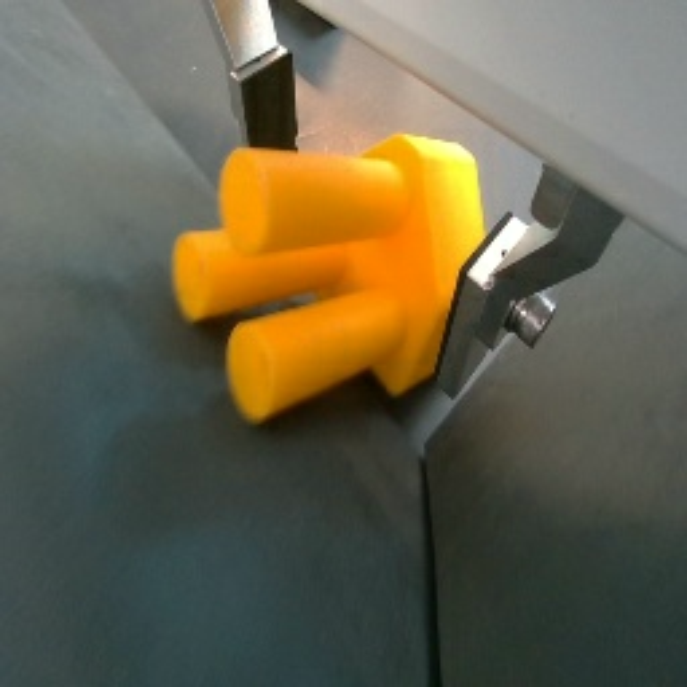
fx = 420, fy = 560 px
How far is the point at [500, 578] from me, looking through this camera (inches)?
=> 3.8
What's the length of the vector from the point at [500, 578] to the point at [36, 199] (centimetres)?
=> 14.6
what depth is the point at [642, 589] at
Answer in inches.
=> 3.0
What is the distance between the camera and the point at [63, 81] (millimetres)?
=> 194
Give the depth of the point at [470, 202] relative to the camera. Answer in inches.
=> 6.0
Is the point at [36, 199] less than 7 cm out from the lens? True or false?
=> False.
